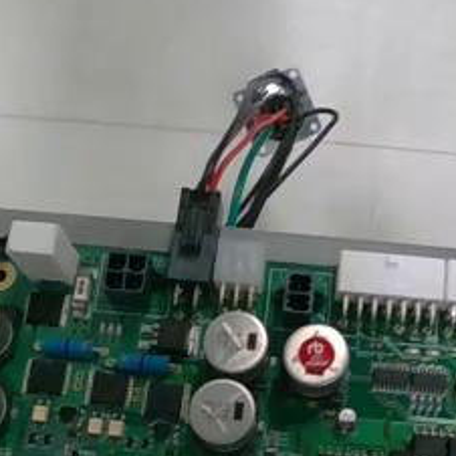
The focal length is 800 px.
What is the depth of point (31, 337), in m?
0.240
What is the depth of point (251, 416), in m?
0.215
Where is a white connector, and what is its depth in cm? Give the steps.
Location: (39, 253)
Edges: (6, 249), (77, 254)
Size in pixels = √((77 − 6)² + (254 − 249)²) = 71 px
Real size ≈ 2.1 cm
Distance = focal length × real size / size in pixels = 800 × 2.1 / 71 = 23.7 cm
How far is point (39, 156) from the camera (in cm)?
41.3
